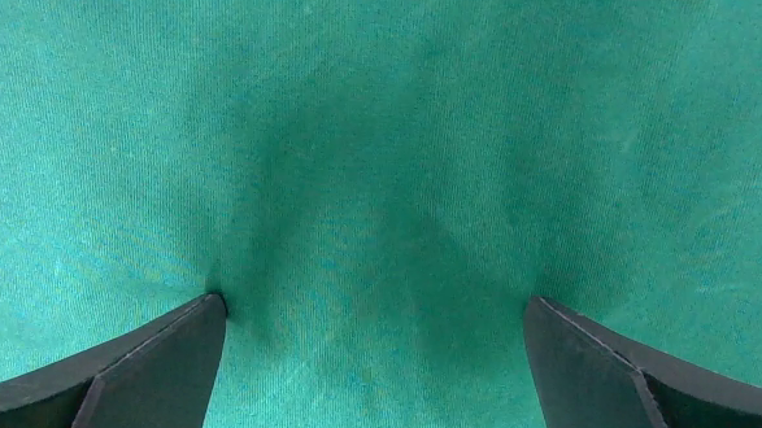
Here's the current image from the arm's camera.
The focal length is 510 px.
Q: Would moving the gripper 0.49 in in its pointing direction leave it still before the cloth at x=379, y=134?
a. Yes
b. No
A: a. Yes
